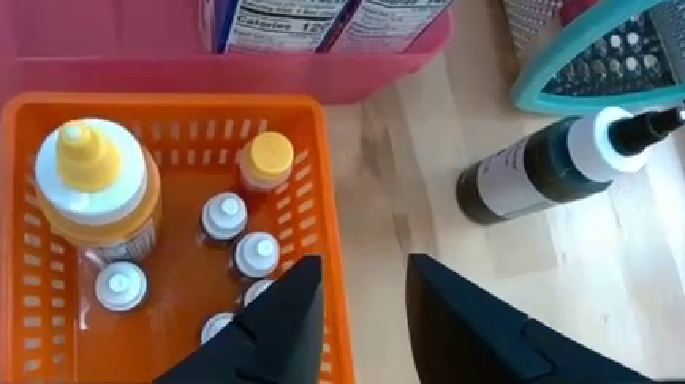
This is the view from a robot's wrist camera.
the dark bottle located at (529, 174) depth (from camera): 23 centimeters
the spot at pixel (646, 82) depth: 33 centimeters
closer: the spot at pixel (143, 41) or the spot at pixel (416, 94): the spot at pixel (143, 41)
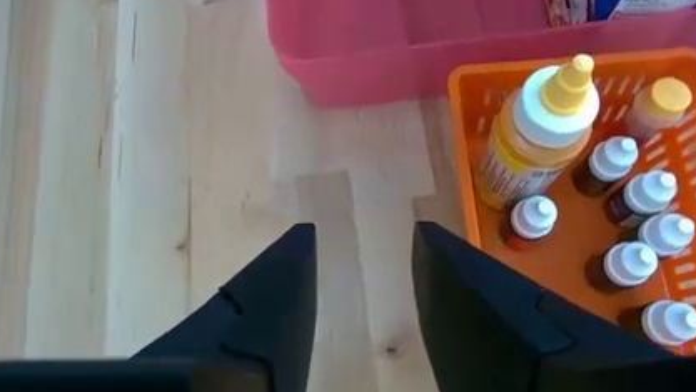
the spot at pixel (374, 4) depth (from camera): 32 centimeters
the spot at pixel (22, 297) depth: 28 centimeters
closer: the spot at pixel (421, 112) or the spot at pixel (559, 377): the spot at pixel (559, 377)
